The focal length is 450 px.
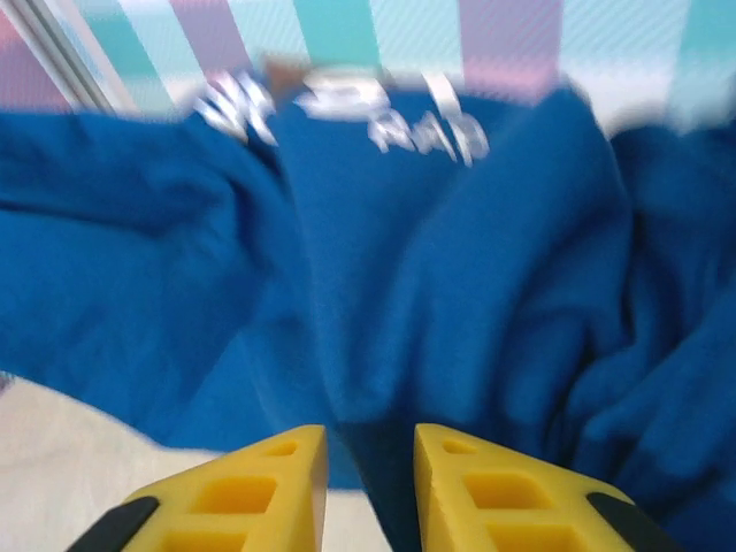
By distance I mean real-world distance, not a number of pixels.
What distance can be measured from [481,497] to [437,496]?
11mm

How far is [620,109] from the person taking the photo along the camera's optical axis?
0.401 meters

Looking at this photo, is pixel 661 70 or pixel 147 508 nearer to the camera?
pixel 147 508

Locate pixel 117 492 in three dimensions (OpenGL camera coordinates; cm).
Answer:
(-26.2, -23.0, -47.8)

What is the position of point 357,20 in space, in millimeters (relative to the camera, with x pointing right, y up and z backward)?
(-6, 256, -447)

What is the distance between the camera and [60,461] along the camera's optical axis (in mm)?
521

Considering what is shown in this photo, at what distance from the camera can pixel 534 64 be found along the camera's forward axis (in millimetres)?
405

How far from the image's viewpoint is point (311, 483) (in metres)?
0.073

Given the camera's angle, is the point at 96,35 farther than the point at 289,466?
Yes

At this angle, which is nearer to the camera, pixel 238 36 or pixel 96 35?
pixel 238 36

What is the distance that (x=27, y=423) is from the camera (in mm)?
572

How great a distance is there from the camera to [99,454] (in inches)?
20.28

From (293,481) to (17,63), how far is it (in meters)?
0.810

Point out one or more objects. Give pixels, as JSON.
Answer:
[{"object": "t-shirt", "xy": [403, 265]}]

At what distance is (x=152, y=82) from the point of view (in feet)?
2.108

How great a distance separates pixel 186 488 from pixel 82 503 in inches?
21.21

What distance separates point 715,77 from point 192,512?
1.516 ft

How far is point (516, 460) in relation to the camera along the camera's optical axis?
2.86 inches
